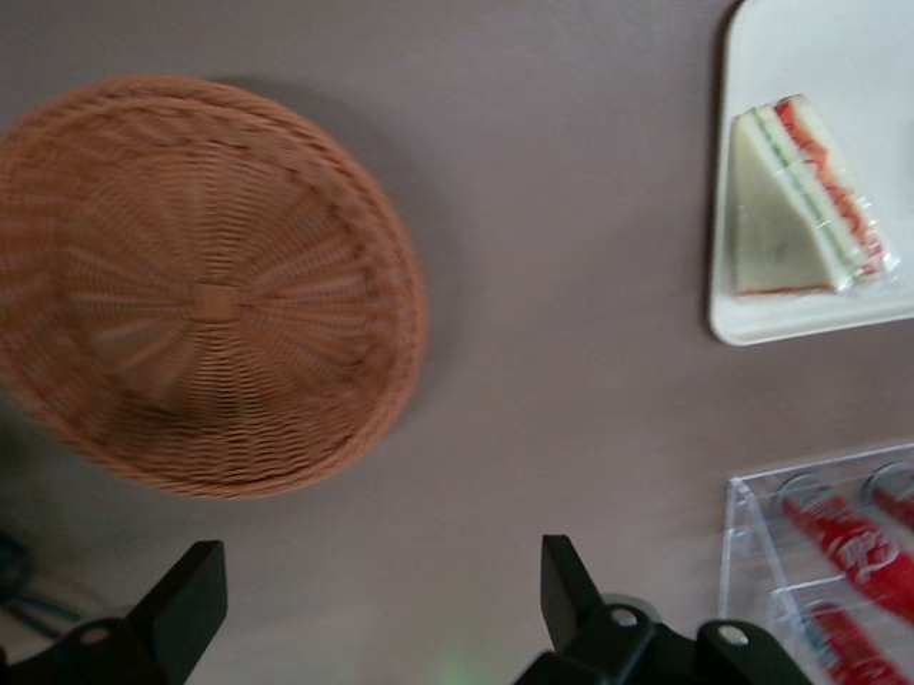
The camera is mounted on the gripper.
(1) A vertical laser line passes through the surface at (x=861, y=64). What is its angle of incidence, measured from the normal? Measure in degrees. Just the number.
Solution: 0
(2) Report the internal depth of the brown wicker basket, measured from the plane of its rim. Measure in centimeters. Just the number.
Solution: 5
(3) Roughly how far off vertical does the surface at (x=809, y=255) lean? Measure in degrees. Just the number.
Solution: 7
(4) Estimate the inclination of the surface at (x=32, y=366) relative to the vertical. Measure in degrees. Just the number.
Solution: 30
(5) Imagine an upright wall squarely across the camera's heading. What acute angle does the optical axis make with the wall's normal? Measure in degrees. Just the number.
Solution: 66
